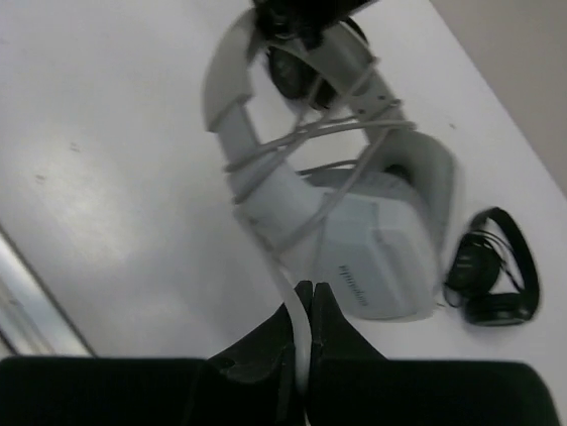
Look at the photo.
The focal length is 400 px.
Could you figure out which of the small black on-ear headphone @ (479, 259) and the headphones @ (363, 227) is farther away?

Probably the small black on-ear headphone.

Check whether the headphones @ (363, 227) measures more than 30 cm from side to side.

no

